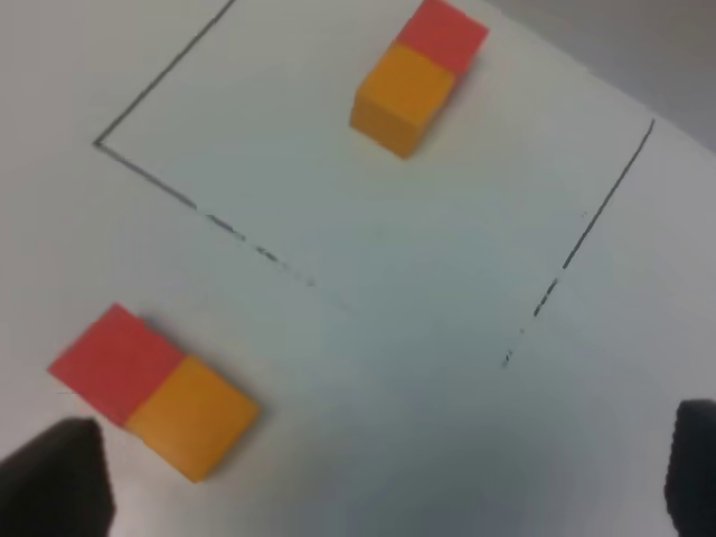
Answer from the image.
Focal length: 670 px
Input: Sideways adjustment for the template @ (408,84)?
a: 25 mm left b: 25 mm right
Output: b
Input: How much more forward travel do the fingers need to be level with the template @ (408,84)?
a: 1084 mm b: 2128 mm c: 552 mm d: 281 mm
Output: d
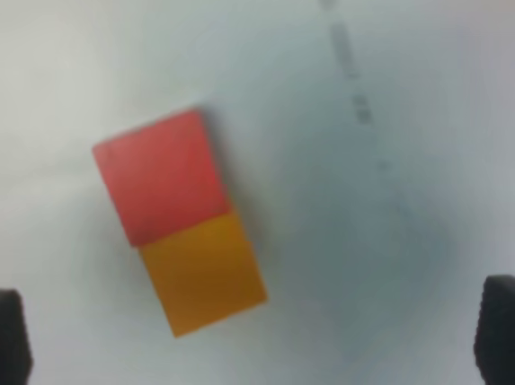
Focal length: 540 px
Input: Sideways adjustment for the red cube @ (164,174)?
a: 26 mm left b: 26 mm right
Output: a
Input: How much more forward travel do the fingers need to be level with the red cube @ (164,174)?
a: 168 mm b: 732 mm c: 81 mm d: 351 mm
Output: c
